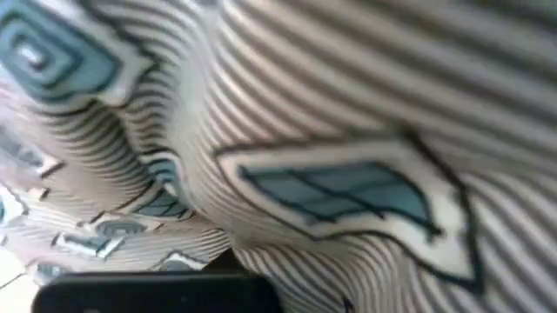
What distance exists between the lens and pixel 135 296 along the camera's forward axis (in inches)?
1.37

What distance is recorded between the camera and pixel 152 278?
0.035m

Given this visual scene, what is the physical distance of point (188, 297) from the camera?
0.115 feet
